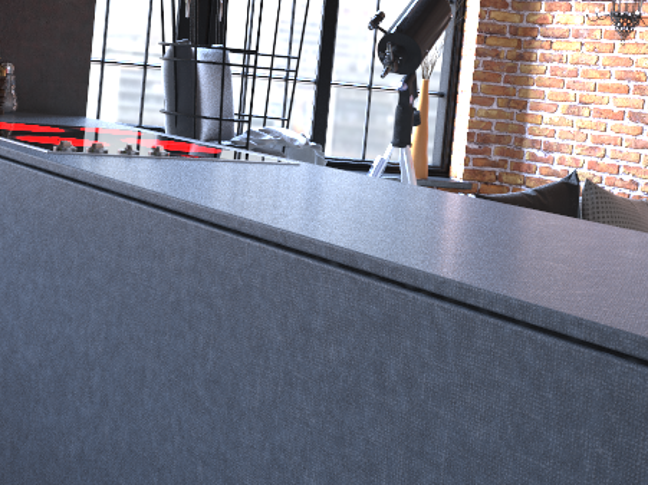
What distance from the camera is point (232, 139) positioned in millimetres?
4983

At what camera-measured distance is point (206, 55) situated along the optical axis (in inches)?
203

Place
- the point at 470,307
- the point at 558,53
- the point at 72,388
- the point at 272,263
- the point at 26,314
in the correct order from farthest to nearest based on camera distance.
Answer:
the point at 558,53
the point at 26,314
the point at 72,388
the point at 272,263
the point at 470,307

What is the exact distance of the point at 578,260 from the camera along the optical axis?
1.41m

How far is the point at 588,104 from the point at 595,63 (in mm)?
207

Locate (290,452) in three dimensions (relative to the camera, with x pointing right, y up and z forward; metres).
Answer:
(-0.04, -0.23, 1.42)

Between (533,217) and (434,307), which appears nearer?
(434,307)

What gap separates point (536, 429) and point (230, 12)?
43.5 metres

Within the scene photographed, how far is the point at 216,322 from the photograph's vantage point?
1.57 m

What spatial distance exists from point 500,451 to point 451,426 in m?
0.07

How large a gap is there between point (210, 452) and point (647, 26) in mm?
4762

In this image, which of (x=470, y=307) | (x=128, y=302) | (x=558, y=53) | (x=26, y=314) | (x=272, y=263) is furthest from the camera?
(x=558, y=53)

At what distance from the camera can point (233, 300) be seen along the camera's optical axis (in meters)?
1.53

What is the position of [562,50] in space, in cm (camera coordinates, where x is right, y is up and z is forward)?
(124, 100, 653)

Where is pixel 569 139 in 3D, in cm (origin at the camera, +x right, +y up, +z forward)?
(126, 53, 649)

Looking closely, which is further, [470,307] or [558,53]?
[558,53]

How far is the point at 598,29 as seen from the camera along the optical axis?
6301 mm

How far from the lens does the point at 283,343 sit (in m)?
1.43

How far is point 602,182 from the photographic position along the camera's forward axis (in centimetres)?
629

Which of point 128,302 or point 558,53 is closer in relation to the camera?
point 128,302

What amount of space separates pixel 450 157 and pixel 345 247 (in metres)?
5.76

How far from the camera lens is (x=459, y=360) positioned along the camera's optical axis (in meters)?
1.17

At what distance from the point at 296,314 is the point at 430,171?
567cm
